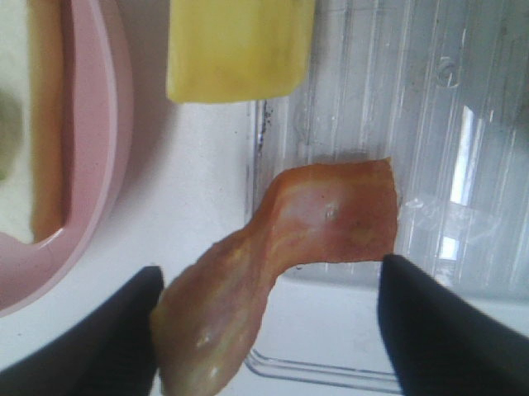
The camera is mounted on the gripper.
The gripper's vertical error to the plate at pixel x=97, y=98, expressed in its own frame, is four centimetres up.
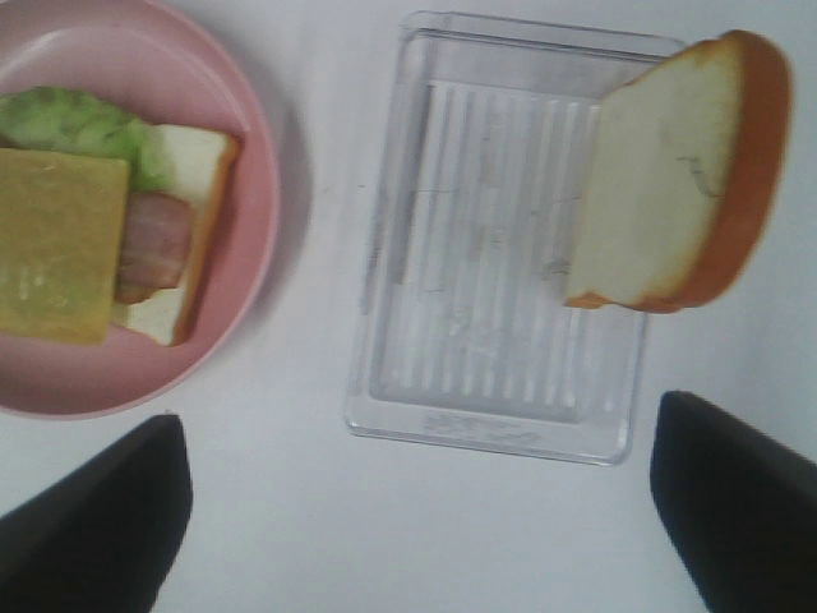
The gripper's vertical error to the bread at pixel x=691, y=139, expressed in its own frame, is four centimetres up.
